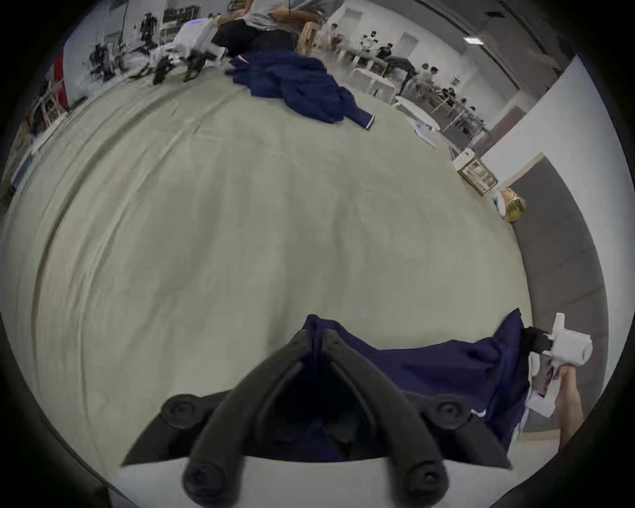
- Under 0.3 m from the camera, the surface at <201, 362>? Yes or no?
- yes
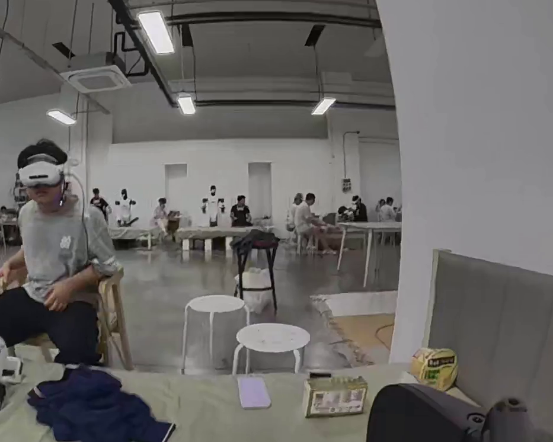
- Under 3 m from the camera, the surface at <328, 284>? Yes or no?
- no
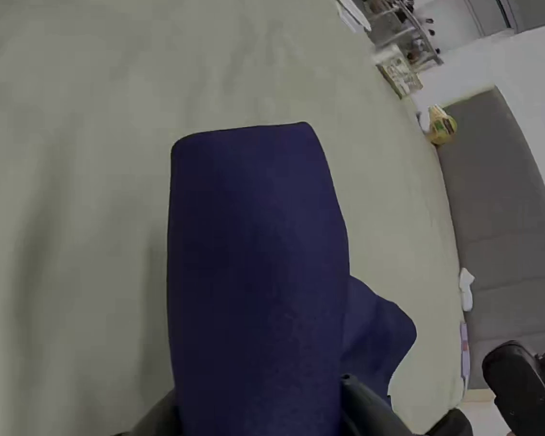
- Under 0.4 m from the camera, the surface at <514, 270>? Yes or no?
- no
